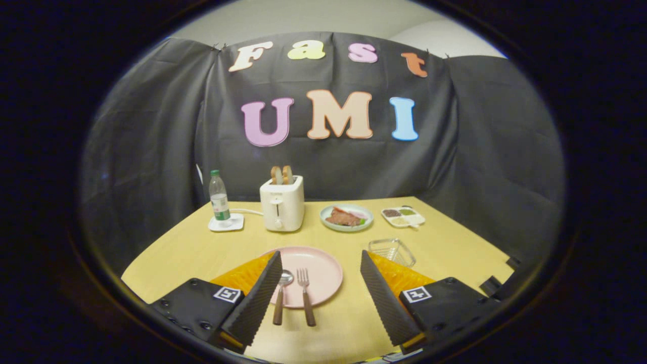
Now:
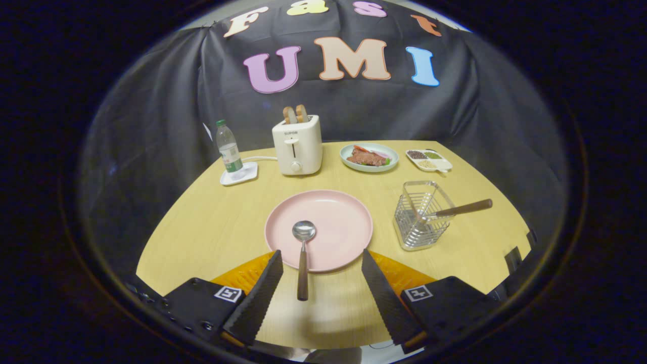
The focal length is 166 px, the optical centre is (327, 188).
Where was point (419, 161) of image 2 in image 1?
[393, 219]
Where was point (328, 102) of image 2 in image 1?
[313, 160]
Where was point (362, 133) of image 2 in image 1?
[342, 192]
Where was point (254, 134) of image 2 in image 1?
[243, 185]
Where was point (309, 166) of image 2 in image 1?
[291, 224]
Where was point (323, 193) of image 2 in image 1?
[301, 250]
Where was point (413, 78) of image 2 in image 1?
[393, 133]
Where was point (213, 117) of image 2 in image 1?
[206, 161]
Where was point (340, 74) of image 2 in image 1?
[326, 132]
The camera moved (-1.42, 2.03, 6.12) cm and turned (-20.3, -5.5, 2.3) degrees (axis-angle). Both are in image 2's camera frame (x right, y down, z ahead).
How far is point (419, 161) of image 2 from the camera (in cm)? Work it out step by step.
Same point in image 1: (393, 219)
Lens distortion: too large to triangulate
Depth: about 51.3 cm
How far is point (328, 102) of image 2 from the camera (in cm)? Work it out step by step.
Same point in image 1: (313, 160)
Lens distortion: too large to triangulate
Depth: about 69.8 cm
